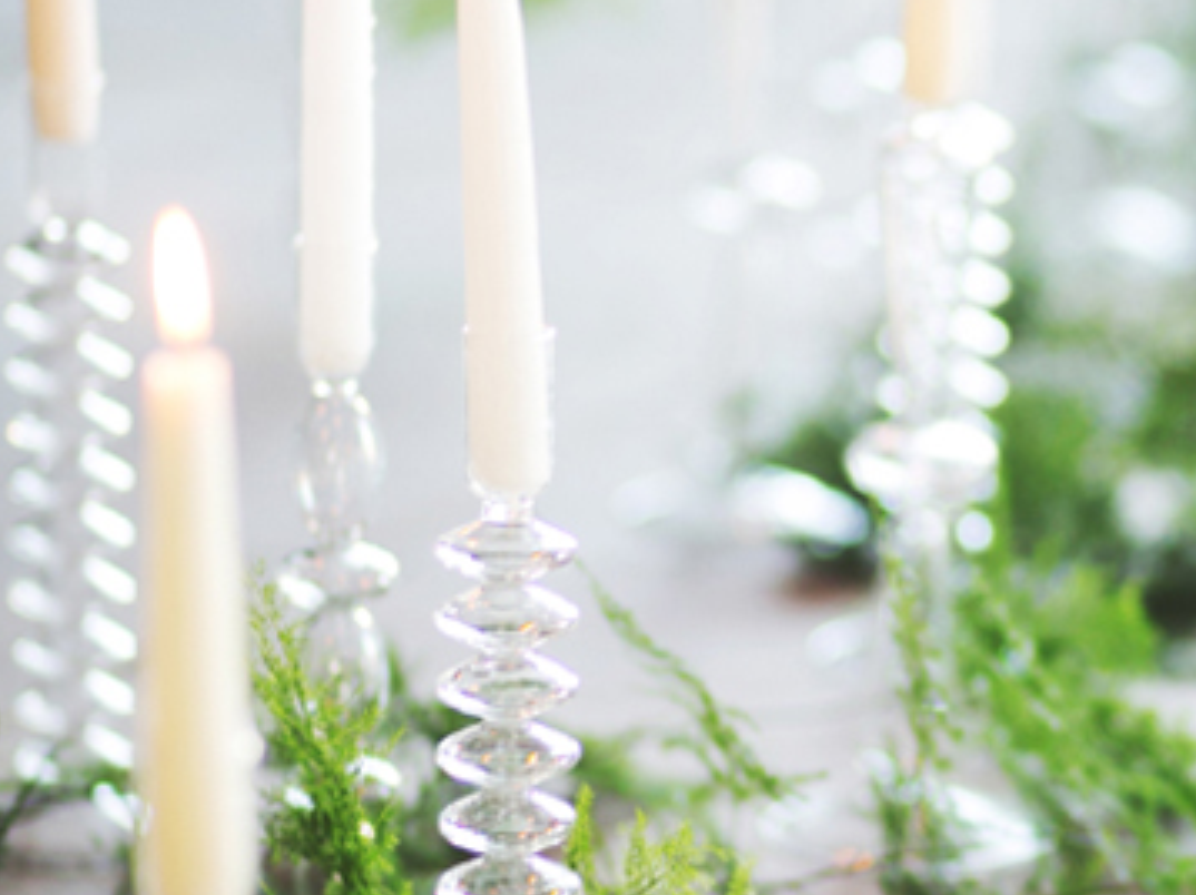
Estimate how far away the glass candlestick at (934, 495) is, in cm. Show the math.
Edge pixels: (924, 108), (953, 891)
True size ≈ 22.6 cm
Apparent size = sqrt((953 - 924)^2 + (891 - 108)^2) = 784 px
Focal length ≈ 6790 px
Distance from the camera = focal length * true size / apparent size = 6790 * 22.6 / 784 = 195.7 cm
